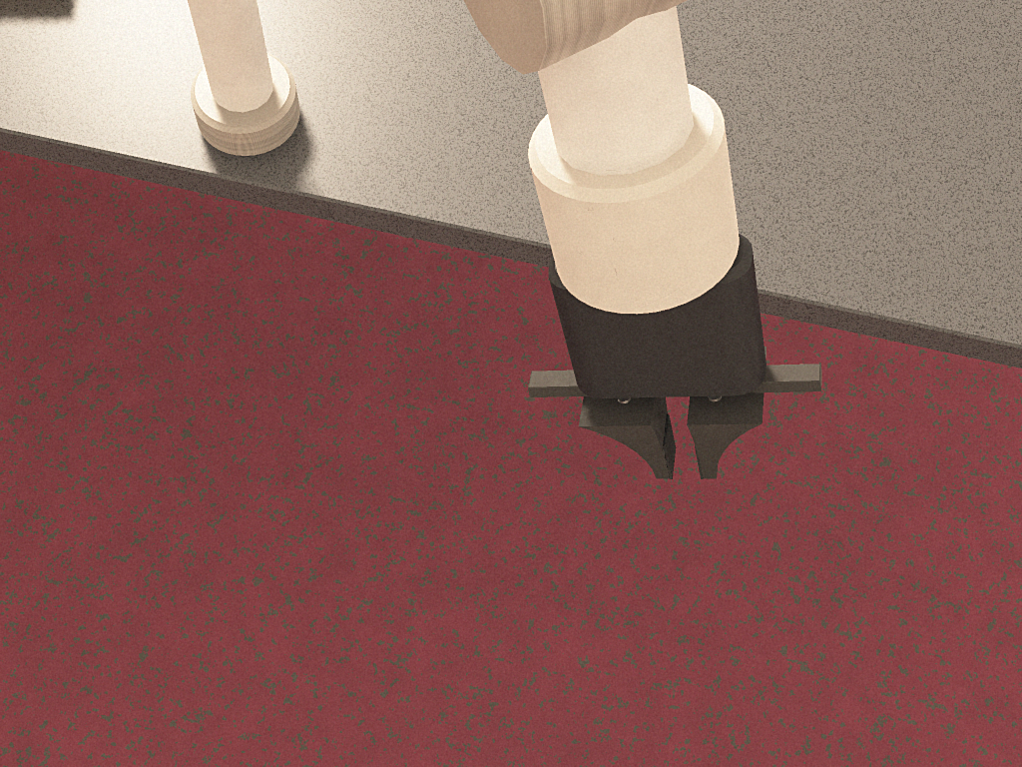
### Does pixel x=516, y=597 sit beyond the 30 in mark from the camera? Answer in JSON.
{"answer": true}

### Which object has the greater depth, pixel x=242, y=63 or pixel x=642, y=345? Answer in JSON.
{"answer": "pixel x=242, y=63"}

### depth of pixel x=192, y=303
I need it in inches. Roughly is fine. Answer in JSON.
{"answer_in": 75}

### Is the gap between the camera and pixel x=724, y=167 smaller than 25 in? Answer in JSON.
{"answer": true}

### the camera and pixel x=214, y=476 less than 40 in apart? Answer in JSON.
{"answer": false}

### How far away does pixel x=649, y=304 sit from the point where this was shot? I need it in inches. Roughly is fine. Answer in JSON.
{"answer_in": 18}

